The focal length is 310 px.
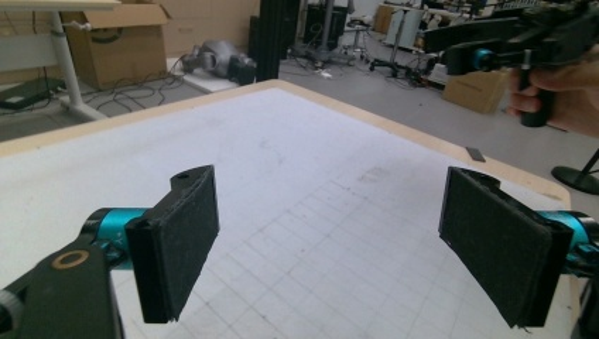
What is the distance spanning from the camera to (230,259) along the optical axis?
0.246 metres

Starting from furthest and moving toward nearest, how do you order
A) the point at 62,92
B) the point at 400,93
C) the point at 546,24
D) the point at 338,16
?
the point at 338,16, the point at 400,93, the point at 62,92, the point at 546,24

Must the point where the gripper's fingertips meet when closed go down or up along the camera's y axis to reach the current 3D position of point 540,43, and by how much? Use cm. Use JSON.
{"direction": "up", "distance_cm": 10.3}

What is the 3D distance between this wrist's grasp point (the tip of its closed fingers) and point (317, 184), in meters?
0.240

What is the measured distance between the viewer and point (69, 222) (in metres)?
0.255

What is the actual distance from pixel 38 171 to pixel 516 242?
38.8 centimetres

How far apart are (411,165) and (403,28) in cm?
391.1

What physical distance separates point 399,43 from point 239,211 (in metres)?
4.047

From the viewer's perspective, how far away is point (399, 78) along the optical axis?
336.7cm

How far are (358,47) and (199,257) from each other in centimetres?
402.9

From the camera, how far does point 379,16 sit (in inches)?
163.94

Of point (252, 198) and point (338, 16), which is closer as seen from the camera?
point (252, 198)

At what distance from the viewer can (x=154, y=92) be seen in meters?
2.169

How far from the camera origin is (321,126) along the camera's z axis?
48.7 centimetres

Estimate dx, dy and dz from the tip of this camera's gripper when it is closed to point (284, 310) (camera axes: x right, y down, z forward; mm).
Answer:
(-20, 94, 103)

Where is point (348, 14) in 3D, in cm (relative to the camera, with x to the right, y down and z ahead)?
(61.0, -188.2, 373.6)

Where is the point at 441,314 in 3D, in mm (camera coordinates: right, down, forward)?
(108, 110, 229)

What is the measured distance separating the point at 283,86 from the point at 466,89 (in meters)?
2.601

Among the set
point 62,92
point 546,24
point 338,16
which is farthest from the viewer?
point 338,16

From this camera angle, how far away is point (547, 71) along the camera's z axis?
0.880 feet

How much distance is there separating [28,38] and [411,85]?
3.025 meters

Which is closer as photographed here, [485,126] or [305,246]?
[305,246]

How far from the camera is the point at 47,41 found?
150.5cm

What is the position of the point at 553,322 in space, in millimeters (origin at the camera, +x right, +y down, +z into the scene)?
(198, 121, 237)

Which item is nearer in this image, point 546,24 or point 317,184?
point 546,24

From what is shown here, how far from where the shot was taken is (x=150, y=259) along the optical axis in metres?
0.064

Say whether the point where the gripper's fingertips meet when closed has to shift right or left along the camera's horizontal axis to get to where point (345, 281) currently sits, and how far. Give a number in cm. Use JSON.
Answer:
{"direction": "right", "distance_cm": 2.7}
